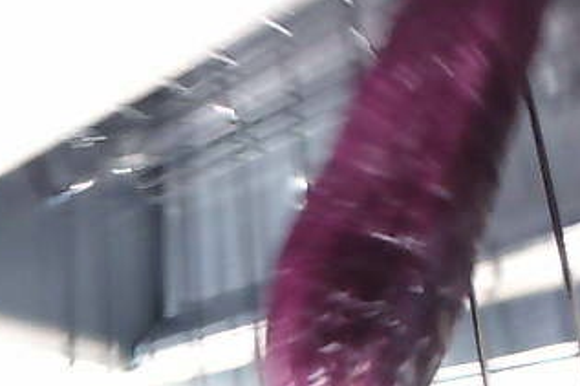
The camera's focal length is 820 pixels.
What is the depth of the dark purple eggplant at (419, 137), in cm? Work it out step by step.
Physical size ≈ 3.6 cm
Edge pixels: (348, 112), (499, 167)
Size in the image = √((499 - 348)² + (167 - 112)²) = 161 px
Distance from the camera = focal length × physical size / size in the image = 820 × 3.6 / 161 = 18.3 cm
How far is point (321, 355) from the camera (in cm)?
17.7
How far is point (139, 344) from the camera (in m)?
0.354
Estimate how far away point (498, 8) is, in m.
0.190
